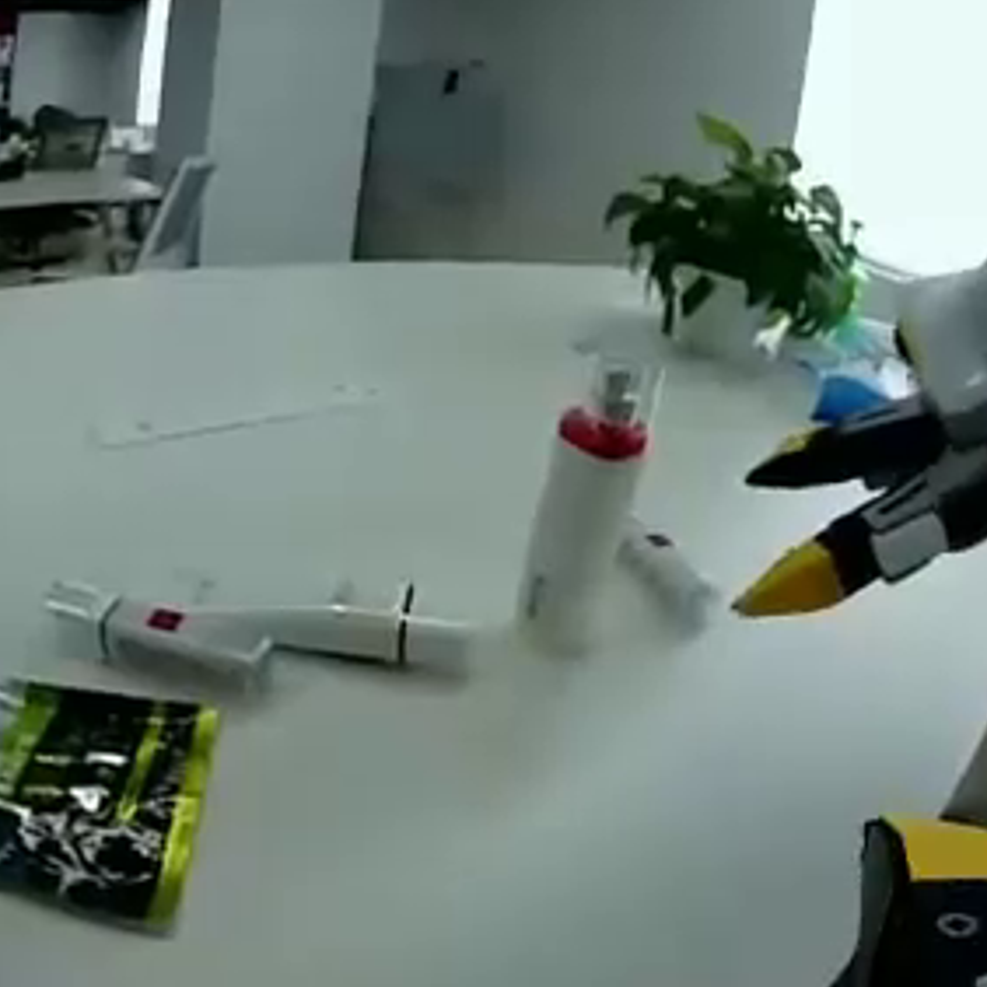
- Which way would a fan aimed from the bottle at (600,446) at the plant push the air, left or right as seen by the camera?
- Right
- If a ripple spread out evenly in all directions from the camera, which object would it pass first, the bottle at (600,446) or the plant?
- The bottle
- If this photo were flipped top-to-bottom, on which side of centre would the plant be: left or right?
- Right
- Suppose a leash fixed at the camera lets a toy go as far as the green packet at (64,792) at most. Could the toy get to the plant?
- No
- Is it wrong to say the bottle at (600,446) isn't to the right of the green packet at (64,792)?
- Yes
